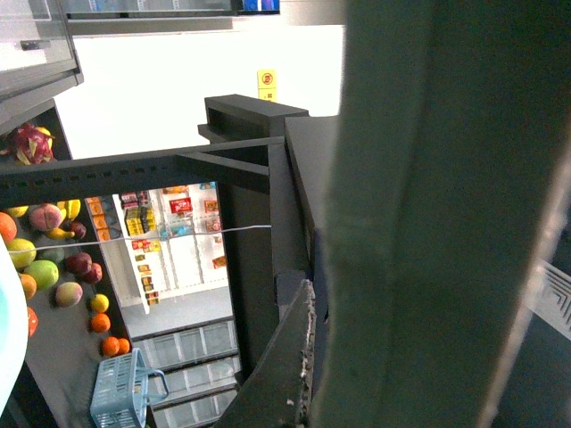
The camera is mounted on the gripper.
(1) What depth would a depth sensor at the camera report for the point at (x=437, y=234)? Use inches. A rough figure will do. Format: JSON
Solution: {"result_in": 4}
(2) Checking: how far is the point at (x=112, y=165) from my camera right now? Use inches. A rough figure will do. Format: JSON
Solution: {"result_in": 23}
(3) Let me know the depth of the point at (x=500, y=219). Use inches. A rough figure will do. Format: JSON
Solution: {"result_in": 3}
